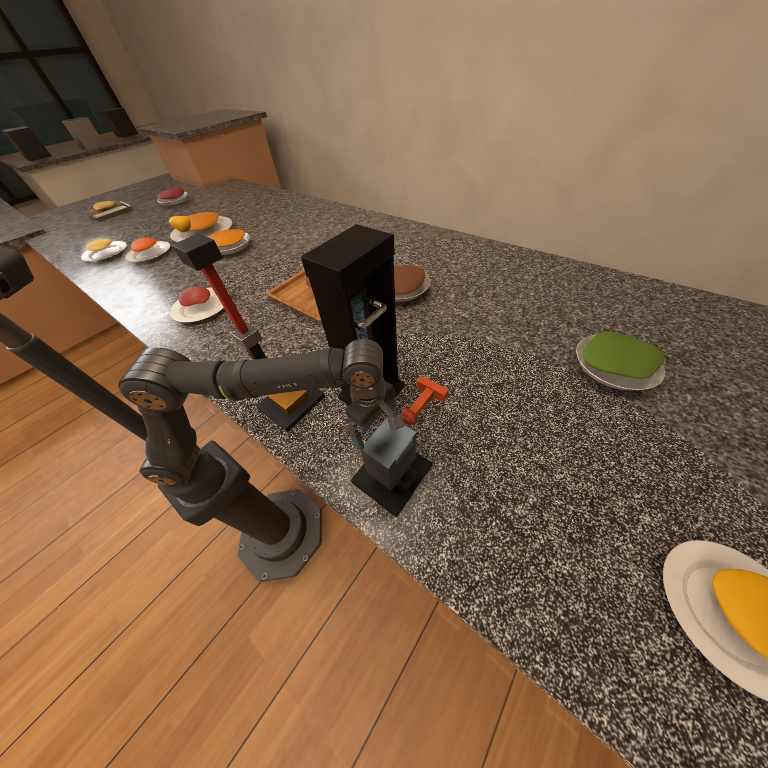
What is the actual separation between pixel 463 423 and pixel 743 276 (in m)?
2.216

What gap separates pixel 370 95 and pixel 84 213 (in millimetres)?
2706

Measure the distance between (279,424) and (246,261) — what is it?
1.318 metres

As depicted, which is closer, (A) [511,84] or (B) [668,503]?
(B) [668,503]

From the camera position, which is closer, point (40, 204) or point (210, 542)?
point (210, 542)

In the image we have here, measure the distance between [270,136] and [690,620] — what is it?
4701 millimetres

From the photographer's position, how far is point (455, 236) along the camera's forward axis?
1.838 meters

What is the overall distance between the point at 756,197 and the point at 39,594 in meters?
4.392

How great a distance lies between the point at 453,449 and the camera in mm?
925

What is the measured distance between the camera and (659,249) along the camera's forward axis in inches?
74.91

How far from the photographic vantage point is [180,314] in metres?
1.462

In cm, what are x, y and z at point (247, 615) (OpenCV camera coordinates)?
(-67.8, 115.0, 142.6)

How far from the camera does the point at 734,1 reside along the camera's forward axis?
1245 millimetres

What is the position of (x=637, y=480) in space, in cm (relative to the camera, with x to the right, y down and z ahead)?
(73.2, 27.9, 82.9)

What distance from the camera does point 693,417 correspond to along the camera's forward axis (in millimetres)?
942

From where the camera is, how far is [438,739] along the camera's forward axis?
1140mm

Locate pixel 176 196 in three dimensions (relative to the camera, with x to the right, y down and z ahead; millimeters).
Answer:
(-1791, -1618, 2477)

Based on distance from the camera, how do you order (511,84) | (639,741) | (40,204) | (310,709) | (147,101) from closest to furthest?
(639,741), (310,709), (511,84), (40,204), (147,101)

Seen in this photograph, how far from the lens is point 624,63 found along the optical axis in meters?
1.518

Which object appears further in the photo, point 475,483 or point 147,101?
point 147,101

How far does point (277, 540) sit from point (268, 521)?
0.233 m

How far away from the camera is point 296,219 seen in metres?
2.173

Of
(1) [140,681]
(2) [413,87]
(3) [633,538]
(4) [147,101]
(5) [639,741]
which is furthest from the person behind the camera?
(4) [147,101]
